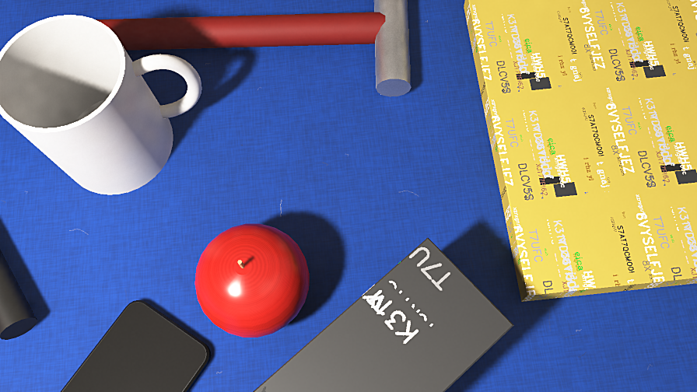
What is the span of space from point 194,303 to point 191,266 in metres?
0.027

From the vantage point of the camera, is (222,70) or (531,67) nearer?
(531,67)

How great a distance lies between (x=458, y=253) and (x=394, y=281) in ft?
0.301

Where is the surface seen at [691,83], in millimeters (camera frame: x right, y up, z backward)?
(254, 83, -482)

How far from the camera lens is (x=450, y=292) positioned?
386 millimetres

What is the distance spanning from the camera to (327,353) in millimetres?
376

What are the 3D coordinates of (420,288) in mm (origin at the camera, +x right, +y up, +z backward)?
(43, -55, -387)

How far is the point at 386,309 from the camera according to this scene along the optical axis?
38.4 cm

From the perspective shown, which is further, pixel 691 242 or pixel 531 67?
pixel 531 67

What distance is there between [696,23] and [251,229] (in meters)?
0.373

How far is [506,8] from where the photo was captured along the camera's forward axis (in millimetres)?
512

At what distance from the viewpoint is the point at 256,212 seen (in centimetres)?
48.2

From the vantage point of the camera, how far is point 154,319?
0.448 m

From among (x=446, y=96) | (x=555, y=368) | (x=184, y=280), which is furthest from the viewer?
(x=446, y=96)

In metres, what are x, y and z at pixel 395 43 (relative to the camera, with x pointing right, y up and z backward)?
(0.036, 0.117, -0.499)

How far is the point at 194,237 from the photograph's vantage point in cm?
47.7

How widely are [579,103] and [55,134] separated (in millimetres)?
359

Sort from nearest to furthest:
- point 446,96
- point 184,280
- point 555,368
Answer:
point 555,368 < point 184,280 < point 446,96

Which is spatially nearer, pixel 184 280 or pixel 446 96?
pixel 184 280

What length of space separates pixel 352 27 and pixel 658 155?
24.4 cm

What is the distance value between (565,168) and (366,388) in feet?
0.704

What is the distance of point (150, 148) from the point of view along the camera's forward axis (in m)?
0.469

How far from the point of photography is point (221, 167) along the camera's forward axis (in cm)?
49.6
